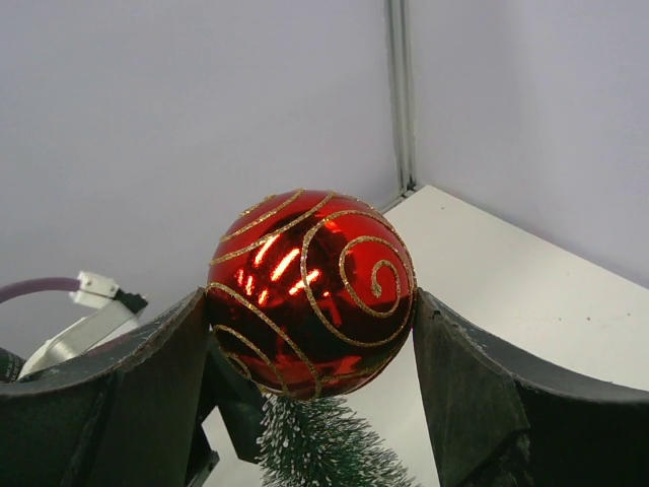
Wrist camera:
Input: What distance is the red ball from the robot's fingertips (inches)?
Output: 1.3
